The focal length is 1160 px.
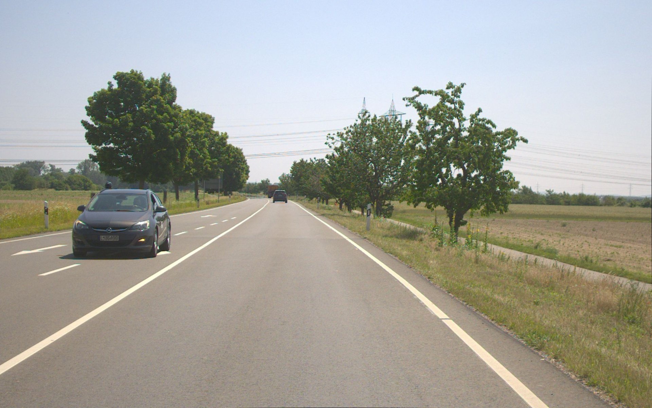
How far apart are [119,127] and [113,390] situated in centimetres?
6895

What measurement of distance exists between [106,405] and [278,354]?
2.74m

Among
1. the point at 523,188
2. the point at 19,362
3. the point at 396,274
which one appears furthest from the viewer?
the point at 523,188

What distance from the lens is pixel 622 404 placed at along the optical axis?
27.6ft

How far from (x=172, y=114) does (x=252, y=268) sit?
58870 millimetres

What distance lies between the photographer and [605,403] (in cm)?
838

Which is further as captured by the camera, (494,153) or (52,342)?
(494,153)

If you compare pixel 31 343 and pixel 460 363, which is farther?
pixel 31 343

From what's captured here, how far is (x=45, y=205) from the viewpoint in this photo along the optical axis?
1952 inches

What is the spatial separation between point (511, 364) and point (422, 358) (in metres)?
0.83

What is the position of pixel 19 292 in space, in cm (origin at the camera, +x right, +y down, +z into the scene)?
(-435, 131, 1664)

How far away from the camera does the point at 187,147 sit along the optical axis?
79043 millimetres

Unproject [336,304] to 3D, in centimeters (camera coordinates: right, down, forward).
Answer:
(17, 138, 1538)

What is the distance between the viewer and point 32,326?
41.6 ft

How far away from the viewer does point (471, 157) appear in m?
39.3

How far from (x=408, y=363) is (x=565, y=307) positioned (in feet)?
20.2

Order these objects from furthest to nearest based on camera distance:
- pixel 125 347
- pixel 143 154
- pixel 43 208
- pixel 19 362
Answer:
pixel 143 154 > pixel 43 208 > pixel 125 347 > pixel 19 362

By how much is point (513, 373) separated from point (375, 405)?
6.43 ft

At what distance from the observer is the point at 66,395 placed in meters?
8.56

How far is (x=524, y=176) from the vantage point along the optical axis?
40.6 meters

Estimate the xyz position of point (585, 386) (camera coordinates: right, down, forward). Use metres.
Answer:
(2.07, 1.47, 9.21)

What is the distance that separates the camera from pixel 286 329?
12.7 m

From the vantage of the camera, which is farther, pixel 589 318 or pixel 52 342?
pixel 589 318
